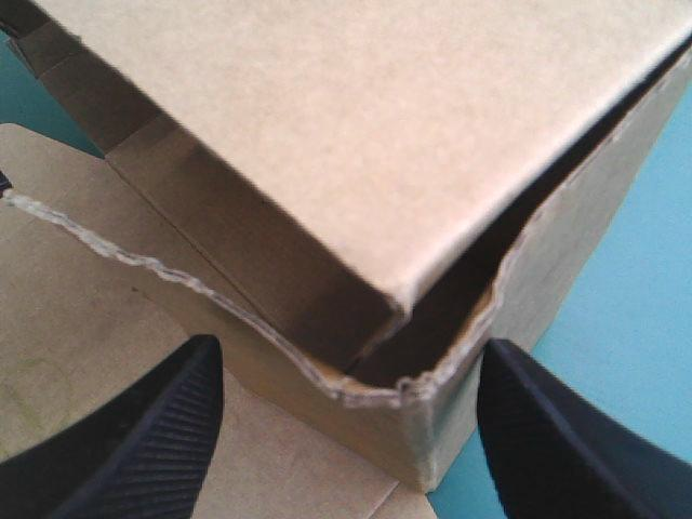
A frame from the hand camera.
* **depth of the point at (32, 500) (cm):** 6.1
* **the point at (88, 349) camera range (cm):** 29.2
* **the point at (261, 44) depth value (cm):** 11.2
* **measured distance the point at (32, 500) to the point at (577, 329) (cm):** 24.8
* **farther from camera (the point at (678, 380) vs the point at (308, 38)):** point at (678, 380)
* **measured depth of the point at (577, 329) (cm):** 25.9
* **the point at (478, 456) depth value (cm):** 23.7
